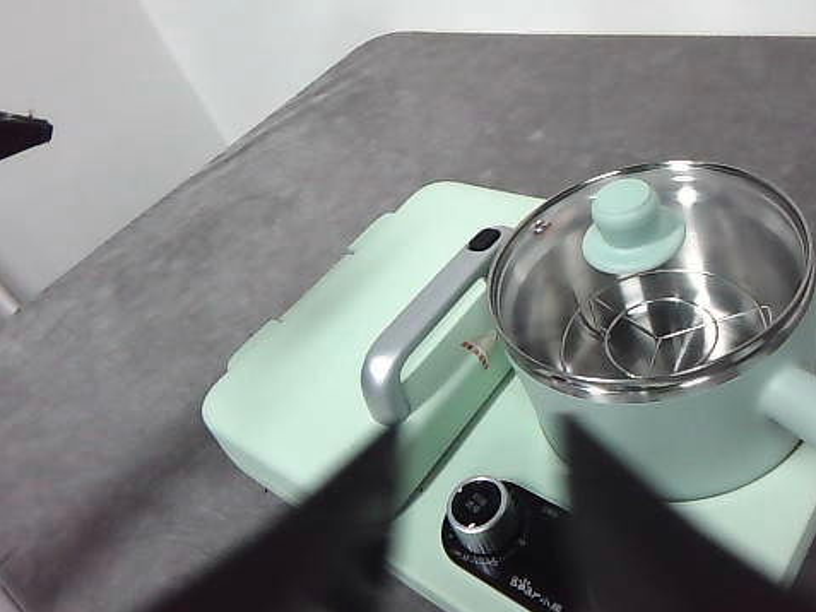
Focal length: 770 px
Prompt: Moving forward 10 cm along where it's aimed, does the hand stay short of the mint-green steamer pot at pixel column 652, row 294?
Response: Yes

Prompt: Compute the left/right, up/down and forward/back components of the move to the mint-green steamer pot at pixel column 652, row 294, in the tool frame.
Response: You'd move 91 mm to the right, 92 mm down and 265 mm forward.

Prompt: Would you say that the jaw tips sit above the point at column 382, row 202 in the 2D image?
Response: No.

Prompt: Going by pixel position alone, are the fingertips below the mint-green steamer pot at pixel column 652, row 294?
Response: Yes.

